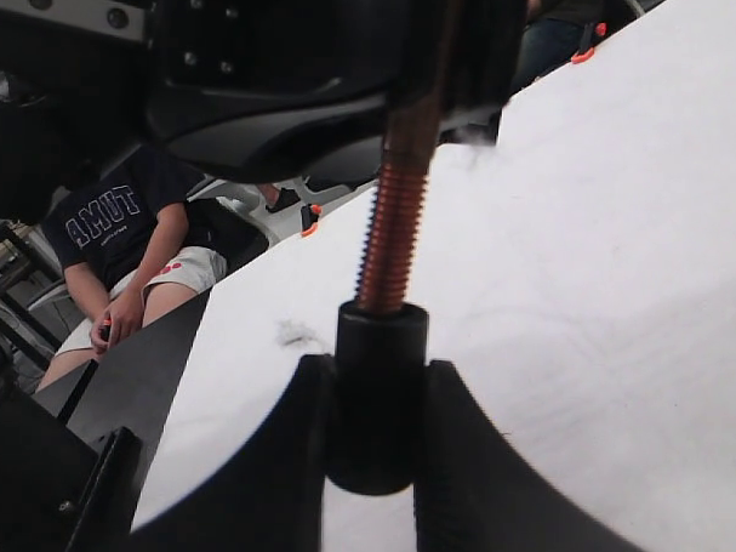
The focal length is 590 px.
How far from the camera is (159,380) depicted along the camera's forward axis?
56.5 centimetres

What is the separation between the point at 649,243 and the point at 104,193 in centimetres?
159.2

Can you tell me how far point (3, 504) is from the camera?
1.354ft

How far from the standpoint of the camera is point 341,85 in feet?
0.306

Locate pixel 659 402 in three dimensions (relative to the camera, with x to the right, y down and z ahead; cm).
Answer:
(11.7, 5.1, 24.4)

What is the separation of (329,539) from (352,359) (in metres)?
0.215

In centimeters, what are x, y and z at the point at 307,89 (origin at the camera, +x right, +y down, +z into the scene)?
(-1.0, -3.0, 9.6)

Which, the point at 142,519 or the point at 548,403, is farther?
the point at 142,519

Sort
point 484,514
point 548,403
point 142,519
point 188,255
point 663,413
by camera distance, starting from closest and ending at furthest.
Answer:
point 484,514, point 663,413, point 548,403, point 142,519, point 188,255

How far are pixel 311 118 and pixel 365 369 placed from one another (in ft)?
0.152

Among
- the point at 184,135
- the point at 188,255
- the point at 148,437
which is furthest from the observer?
the point at 188,255

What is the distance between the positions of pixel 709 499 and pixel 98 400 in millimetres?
568

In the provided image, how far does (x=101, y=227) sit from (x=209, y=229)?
0.933 ft

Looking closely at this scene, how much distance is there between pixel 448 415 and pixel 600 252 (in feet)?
0.862

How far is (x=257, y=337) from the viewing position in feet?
1.682

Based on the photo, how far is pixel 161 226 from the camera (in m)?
1.592

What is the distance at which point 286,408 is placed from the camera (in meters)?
0.099

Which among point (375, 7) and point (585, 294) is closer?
point (375, 7)

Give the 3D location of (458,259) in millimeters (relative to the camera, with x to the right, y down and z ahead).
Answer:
(64, -12, 418)

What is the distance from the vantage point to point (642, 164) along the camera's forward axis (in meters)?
0.372

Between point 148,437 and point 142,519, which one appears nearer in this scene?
point 142,519

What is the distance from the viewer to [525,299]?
34.1 cm

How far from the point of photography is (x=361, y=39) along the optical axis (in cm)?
8.8
